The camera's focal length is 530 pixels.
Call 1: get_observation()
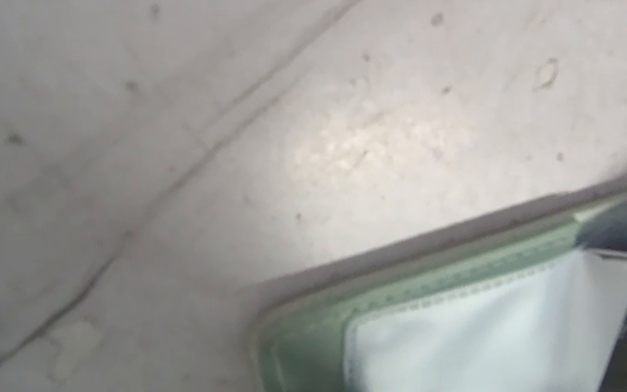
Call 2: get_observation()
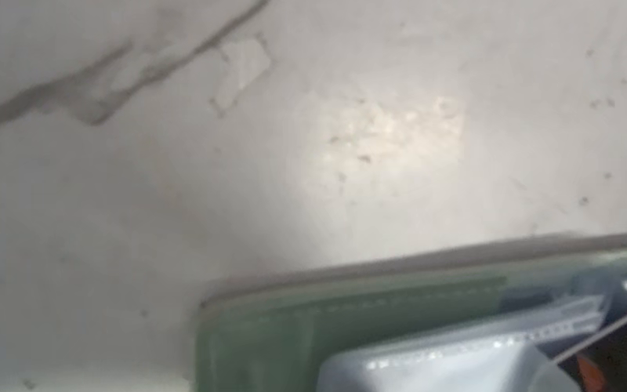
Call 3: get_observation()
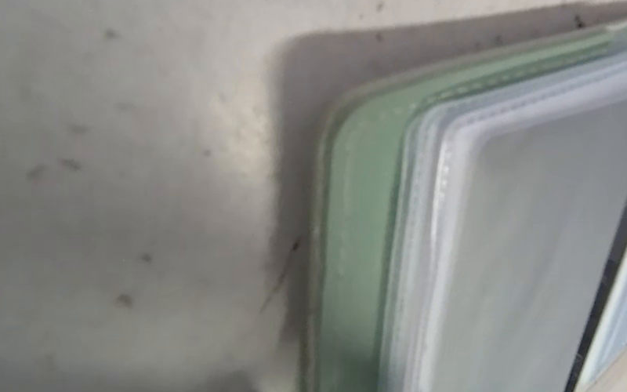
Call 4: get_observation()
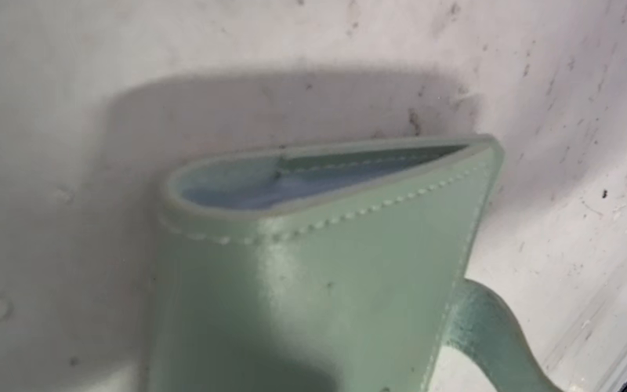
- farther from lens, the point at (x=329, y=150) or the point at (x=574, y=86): the point at (x=574, y=86)
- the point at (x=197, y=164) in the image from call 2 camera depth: 77 millimeters
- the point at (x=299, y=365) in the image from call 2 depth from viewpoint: 102 millimeters
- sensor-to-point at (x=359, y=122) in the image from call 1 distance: 69 millimeters
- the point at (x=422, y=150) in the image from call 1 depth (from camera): 75 millimeters
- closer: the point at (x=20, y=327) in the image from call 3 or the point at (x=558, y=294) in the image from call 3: the point at (x=20, y=327) in the image from call 3
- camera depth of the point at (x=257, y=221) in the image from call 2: 85 millimeters
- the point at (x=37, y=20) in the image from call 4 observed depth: 63 millimeters
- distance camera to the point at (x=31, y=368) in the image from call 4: 86 millimeters
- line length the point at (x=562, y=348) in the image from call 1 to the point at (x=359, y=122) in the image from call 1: 69 millimeters
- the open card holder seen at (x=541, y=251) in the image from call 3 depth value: 108 millimeters
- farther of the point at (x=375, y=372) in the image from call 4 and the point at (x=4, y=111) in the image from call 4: the point at (x=375, y=372) in the image from call 4
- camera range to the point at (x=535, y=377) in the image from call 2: 120 millimeters
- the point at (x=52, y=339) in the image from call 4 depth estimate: 85 millimeters
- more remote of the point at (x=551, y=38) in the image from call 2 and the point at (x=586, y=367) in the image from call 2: the point at (x=586, y=367) in the image from call 2
